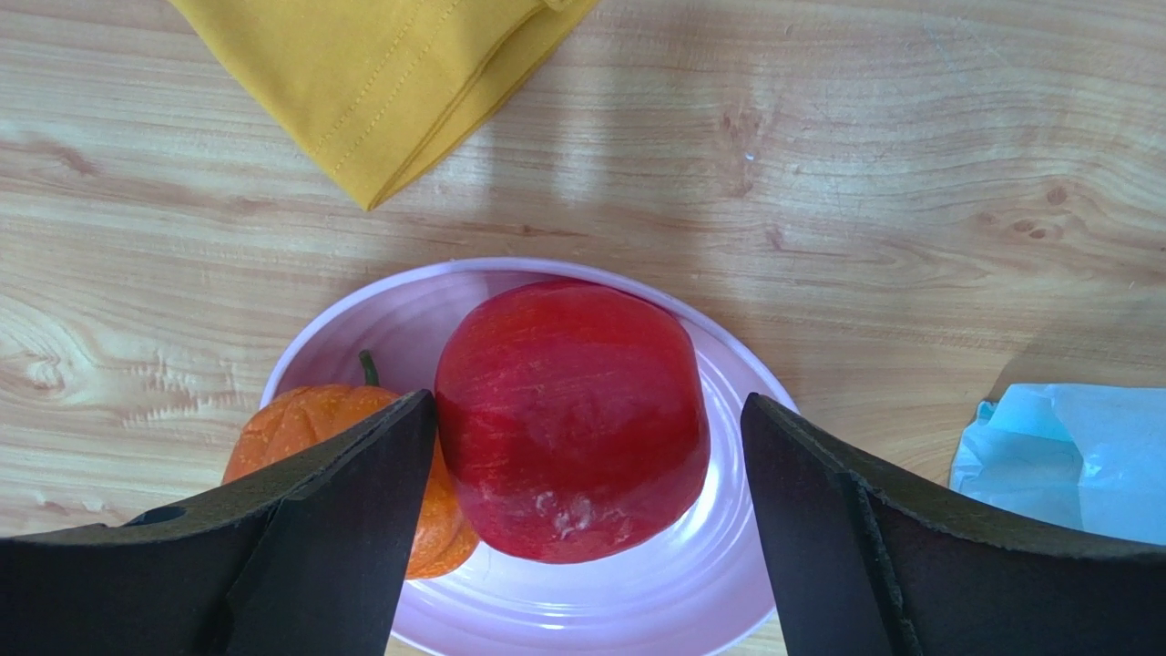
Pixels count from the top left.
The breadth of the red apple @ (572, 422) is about 6.7 cm.
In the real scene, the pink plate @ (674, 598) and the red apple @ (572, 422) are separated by 15.0 cm, point to point.
